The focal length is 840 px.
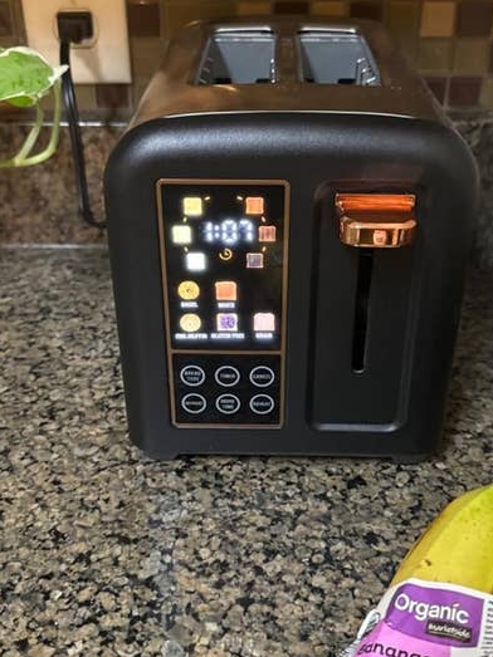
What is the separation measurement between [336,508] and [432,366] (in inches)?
4.4

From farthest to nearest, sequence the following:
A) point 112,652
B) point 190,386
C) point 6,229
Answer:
point 6,229
point 190,386
point 112,652

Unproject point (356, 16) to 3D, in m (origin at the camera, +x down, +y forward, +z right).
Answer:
(-0.29, 0.78, 0.10)

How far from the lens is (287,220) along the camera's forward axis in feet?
1.63

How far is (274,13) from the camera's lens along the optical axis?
2.58 ft

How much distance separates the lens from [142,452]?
599 mm

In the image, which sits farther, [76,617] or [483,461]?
[483,461]

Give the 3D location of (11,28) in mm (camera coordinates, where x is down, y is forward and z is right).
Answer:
(-282, 789, -220)

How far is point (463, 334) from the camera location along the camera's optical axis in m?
0.73

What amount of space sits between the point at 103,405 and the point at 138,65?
35 centimetres

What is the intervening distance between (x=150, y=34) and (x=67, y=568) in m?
0.51

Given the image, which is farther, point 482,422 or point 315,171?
point 482,422

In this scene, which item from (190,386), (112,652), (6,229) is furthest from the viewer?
(6,229)

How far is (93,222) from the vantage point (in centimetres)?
82

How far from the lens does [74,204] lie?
33.9 inches

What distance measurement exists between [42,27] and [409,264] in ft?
1.53

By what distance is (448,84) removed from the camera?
2.68 ft

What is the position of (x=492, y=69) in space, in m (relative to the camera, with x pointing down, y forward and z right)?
(-0.25, 0.81, 0.24)

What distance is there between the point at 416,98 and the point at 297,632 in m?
0.32

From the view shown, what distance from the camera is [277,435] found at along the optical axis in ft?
1.88

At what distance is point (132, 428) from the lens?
58cm

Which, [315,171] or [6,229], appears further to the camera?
[6,229]
